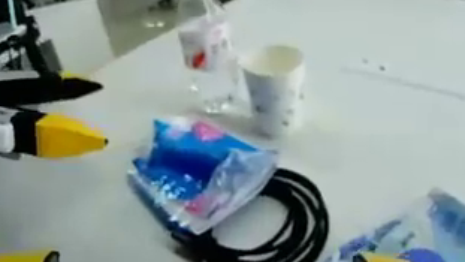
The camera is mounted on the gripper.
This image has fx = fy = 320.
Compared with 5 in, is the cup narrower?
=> yes
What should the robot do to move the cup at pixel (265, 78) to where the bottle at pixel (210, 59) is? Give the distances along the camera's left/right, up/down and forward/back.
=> 1.9 in left; 1.2 in up; 2.6 in forward
